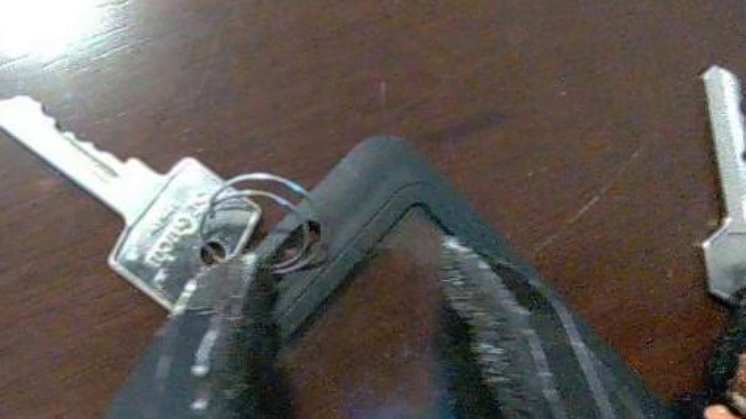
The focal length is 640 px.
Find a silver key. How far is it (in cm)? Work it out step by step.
Position in the image: (742, 249)
Edge pixels: (740, 96), (740, 290)
Apparent span = 290 − 96 = 194 px
True span ≈ 4.3 cm
Distance = focal length × true span / apparent span = 640 × 4.3 / 194 = 14.2 cm
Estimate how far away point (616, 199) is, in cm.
13.6
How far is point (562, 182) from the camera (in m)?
0.134
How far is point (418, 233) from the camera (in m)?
0.124
